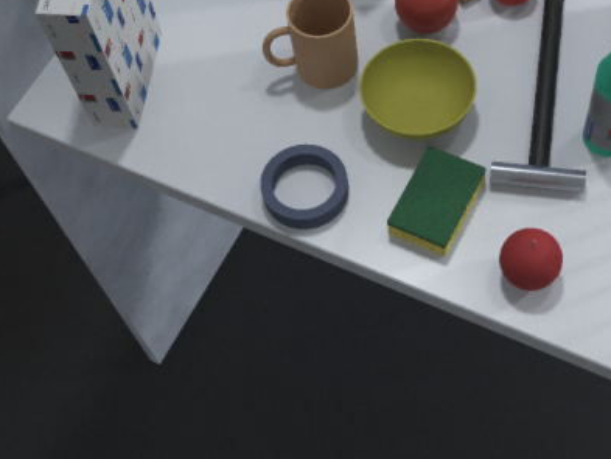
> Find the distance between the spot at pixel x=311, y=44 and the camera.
Roughly 1.23 m from the viewpoint.
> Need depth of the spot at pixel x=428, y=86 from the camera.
I'd estimate 1.28 m.
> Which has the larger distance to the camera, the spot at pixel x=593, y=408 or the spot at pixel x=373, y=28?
The spot at pixel x=593, y=408 is further away.
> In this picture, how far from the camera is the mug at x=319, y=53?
Depth: 1.24 m.
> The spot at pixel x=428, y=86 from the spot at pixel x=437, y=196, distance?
Around 0.17 m.
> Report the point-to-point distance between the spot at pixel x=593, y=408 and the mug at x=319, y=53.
approx 1.00 m
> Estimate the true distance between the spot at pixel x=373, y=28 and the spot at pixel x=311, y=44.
About 0.14 m.
